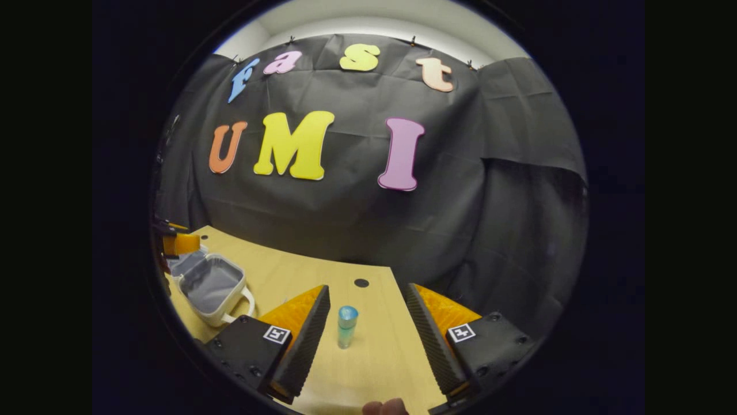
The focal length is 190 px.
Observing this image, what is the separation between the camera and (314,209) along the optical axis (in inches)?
30.10

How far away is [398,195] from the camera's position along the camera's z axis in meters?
0.78

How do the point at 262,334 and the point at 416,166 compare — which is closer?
the point at 262,334

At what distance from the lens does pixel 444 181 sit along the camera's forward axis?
0.79 metres

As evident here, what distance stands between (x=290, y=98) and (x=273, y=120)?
0.465 feet

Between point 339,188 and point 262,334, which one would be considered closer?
point 262,334

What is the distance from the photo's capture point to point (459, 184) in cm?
79.8

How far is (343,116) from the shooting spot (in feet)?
2.20

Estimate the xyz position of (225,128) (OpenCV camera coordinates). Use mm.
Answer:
(-659, -519, 591)

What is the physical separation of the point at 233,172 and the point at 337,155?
0.48 meters

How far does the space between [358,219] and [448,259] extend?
0.51m

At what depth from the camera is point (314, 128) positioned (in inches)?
26.73

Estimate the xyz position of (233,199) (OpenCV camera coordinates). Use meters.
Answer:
(-0.593, -0.131, 0.693)

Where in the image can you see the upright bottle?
(348, 327)

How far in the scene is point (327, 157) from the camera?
2.352ft

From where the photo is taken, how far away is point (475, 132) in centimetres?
73.9

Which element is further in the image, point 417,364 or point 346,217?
point 346,217

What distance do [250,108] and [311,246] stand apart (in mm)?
811
